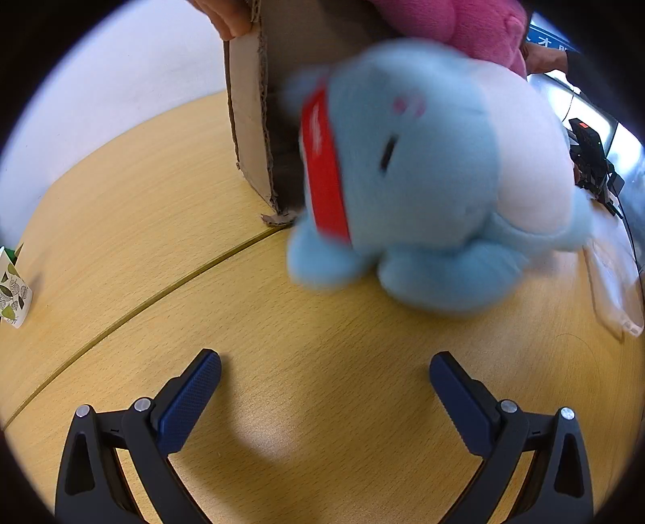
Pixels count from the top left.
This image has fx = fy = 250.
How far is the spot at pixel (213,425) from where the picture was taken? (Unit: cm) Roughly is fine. 10 cm.
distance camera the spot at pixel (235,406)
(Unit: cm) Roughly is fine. 10 cm.
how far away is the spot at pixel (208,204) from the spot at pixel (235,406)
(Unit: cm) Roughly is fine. 17 cm.
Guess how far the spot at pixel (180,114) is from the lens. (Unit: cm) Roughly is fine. 43 cm.
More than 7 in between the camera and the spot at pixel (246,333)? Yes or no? No.
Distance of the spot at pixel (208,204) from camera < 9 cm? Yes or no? No.
